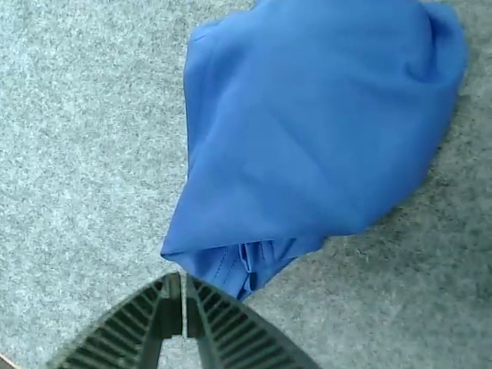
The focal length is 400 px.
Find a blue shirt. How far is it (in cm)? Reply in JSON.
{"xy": [312, 134], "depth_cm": 19.2}
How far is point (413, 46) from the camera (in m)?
0.177
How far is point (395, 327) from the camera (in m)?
0.230
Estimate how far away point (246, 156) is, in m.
0.207
